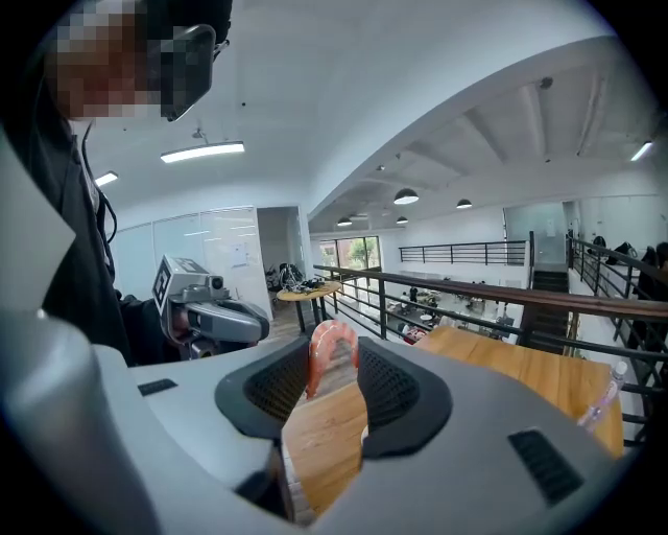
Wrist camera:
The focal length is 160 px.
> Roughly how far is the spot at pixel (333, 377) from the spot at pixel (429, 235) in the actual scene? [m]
6.043 meters.
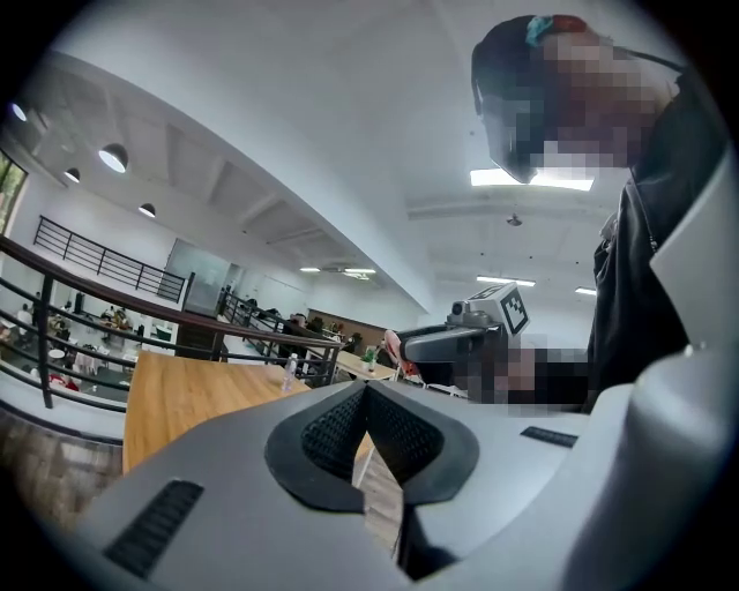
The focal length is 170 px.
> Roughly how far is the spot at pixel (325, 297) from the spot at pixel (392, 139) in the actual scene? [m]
5.010 meters.
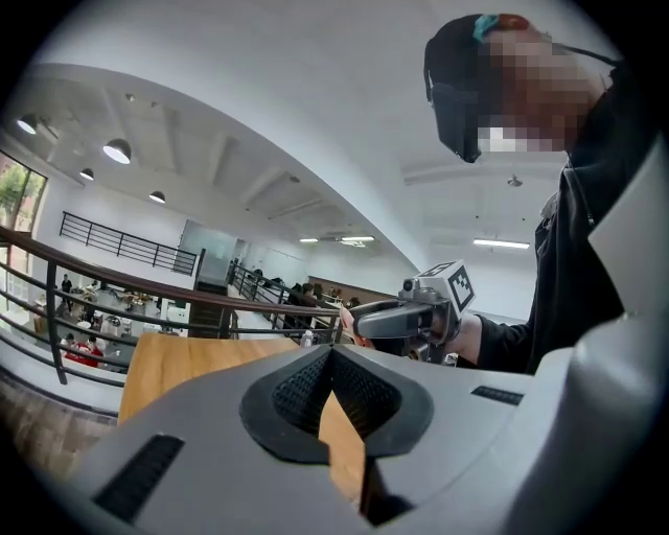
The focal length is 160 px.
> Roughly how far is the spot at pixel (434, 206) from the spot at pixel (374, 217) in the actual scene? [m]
1.759 meters.
